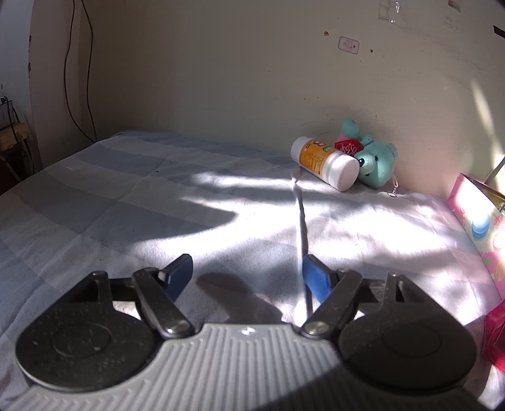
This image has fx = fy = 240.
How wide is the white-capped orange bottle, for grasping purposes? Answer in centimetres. 4.7 cm.
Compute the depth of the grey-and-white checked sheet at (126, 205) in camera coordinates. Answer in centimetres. 22.6 cm.
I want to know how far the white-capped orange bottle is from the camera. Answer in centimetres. 31.0 cm.
